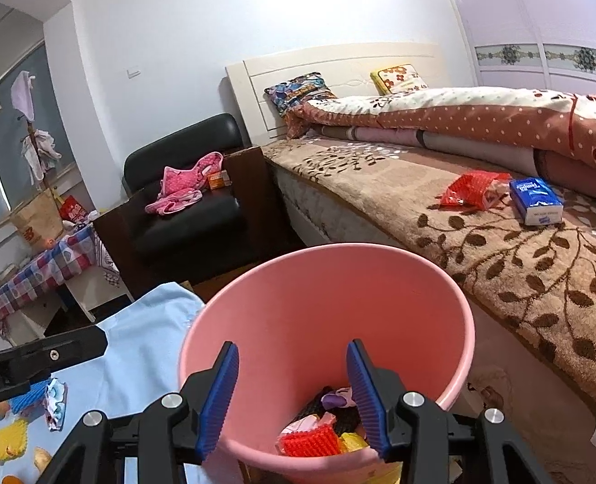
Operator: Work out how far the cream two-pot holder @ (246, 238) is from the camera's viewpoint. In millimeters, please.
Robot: I'd need a view that shows the cream two-pot holder, and this one doesn't.
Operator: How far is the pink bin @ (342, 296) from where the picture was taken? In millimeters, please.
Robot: 295 mm or so.
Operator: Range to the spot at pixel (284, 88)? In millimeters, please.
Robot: Roughly 1589 mm.
